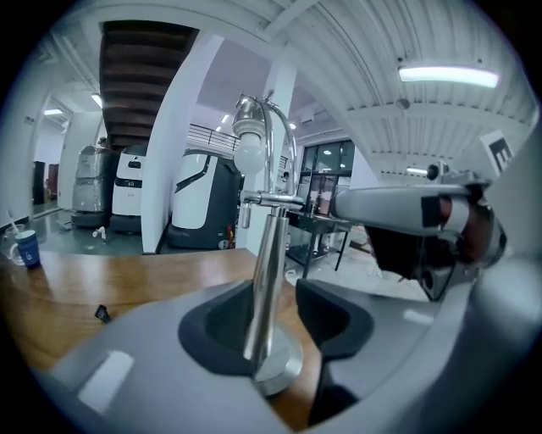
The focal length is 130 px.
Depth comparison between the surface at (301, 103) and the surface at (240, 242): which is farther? the surface at (301, 103)
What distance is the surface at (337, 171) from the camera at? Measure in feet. 17.3 feet
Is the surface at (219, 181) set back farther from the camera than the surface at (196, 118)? no
